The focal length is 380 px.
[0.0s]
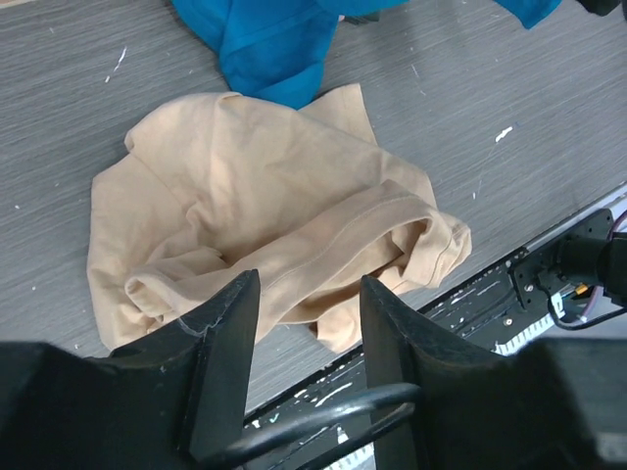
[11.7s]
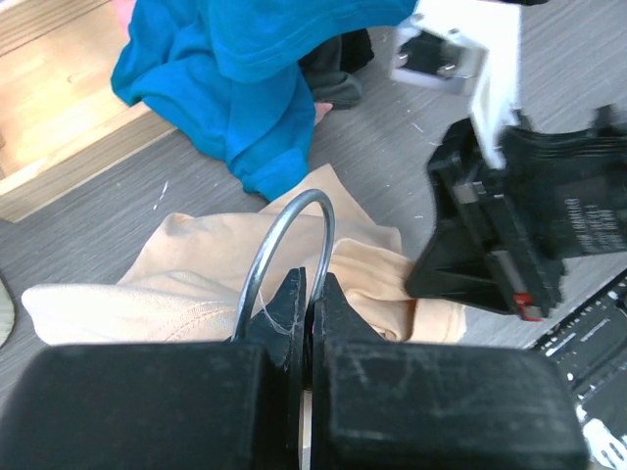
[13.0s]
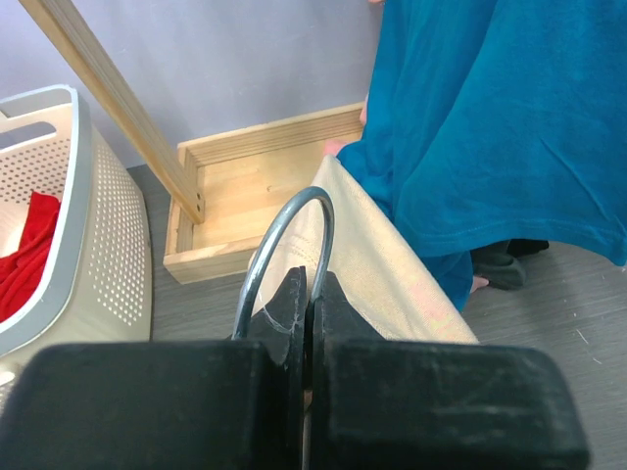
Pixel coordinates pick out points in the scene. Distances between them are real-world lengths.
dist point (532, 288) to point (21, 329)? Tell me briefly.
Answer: The straight-line distance between point (532, 288) and point (21, 329) is 0.511 metres.
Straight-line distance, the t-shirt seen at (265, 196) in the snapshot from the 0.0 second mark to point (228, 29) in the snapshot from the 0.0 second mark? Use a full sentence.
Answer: From the t-shirt seen at (265, 196) in the snapshot from the 0.0 second mark to point (228, 29) in the snapshot from the 0.0 second mark it is 0.149 metres.
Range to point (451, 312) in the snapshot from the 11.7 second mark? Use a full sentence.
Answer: Measured from the camera, point (451, 312) in the snapshot from the 11.7 second mark is 0.264 metres away.
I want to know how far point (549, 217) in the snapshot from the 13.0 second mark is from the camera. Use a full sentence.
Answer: Measured from the camera, point (549, 217) in the snapshot from the 13.0 second mark is 0.224 metres away.
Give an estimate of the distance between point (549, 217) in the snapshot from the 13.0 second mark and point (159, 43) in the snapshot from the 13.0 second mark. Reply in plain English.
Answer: Straight-line distance, point (549, 217) in the snapshot from the 13.0 second mark to point (159, 43) in the snapshot from the 13.0 second mark: 0.555 metres.
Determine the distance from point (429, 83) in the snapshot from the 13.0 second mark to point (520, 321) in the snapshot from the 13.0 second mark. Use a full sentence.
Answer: Going straight from point (429, 83) in the snapshot from the 13.0 second mark to point (520, 321) in the snapshot from the 13.0 second mark covers 0.288 metres.
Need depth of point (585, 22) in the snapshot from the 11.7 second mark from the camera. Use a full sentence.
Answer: Looking through the camera, point (585, 22) in the snapshot from the 11.7 second mark is about 0.504 metres away.
